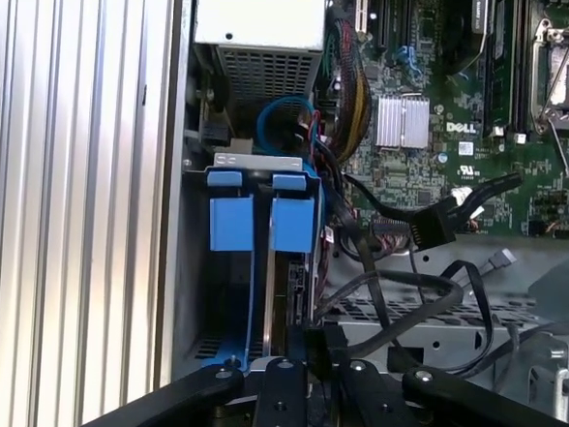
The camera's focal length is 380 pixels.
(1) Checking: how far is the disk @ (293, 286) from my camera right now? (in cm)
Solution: 19.5 centimeters
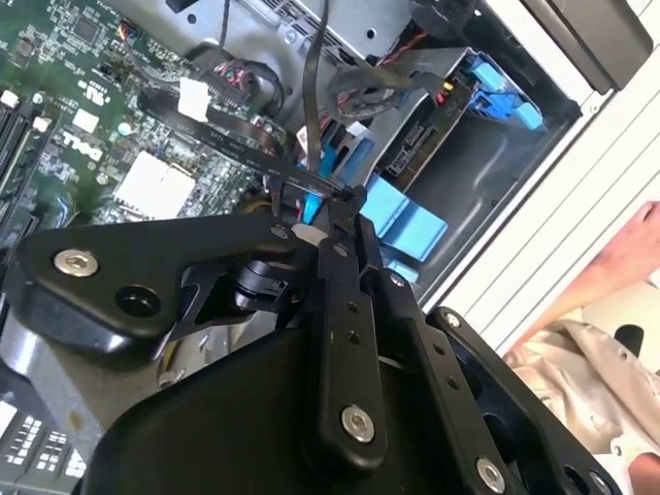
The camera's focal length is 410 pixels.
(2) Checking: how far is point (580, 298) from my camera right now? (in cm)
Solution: 57.9 centimeters
